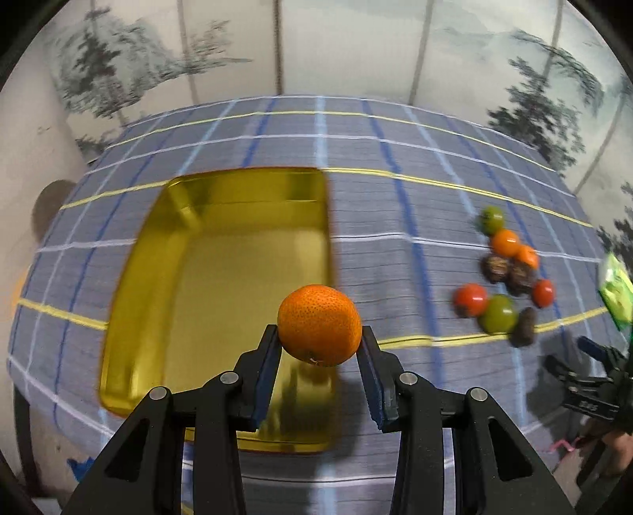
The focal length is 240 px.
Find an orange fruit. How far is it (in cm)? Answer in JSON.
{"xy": [319, 328], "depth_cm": 9.5}
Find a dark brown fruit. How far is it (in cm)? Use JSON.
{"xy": [495, 267], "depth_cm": 20.9}
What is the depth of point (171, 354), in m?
0.172
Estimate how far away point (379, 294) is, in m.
0.207
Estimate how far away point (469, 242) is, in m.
0.247
